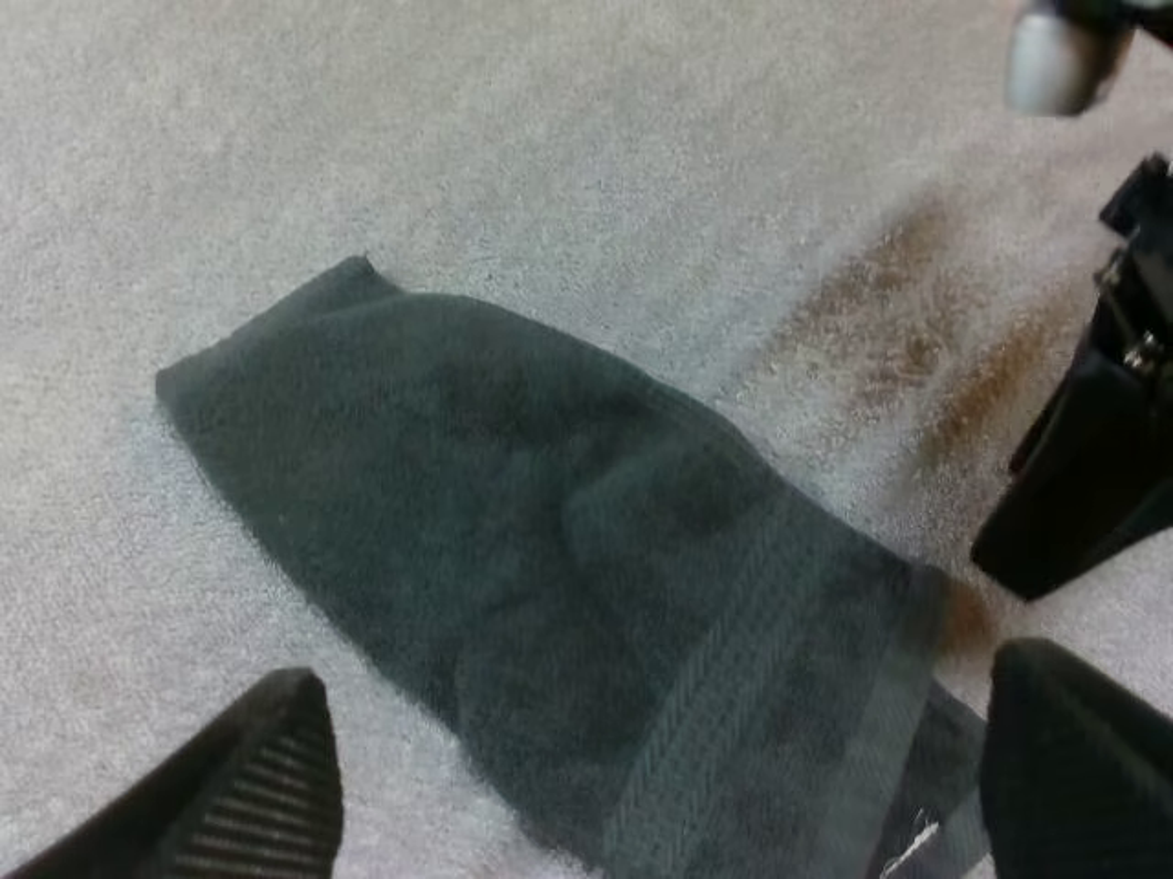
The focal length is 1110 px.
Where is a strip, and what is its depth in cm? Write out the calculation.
Pixel: (550, 588)
Edge pixels: (224, 339), (887, 813)
Apparent size = √((887 − 224)² + (813 − 339)²) = 815 px
Actual size ≈ 28.5 cm
Distance from the camera = focal length × actual size ÷ apparent size = 1110 × 28.5 ÷ 815 = 38.8 cm
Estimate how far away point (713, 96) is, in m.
0.49
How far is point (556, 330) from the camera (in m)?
0.42
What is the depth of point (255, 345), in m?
0.42
